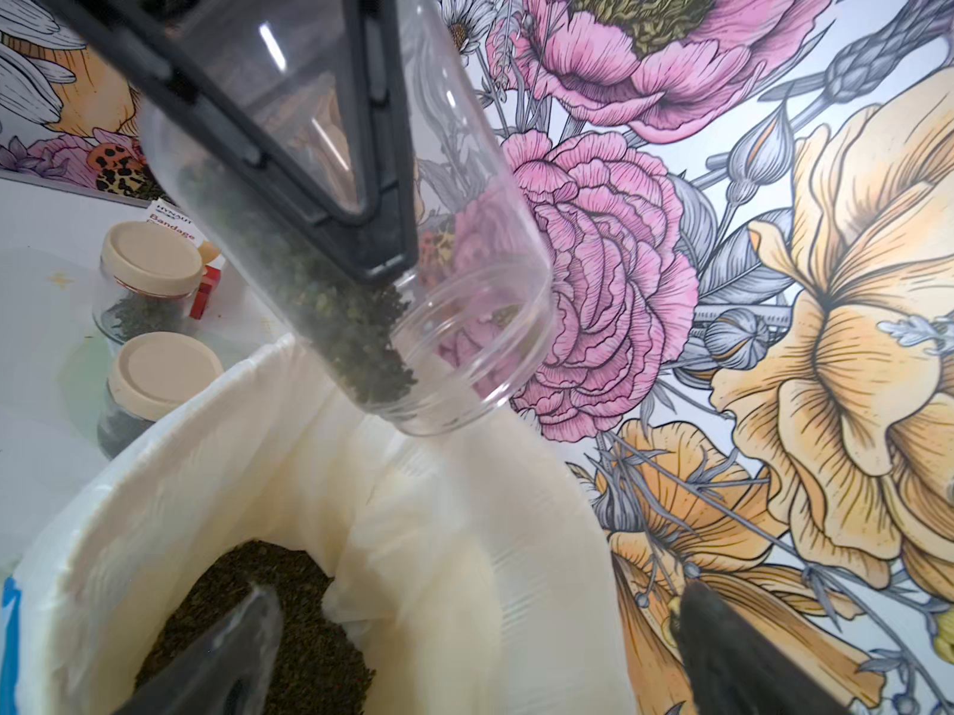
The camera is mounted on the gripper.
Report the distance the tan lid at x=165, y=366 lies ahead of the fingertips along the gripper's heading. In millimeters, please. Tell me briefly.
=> Still 253 mm.
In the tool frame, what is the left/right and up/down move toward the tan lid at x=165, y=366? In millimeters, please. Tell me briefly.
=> It's 278 mm left and 64 mm down.
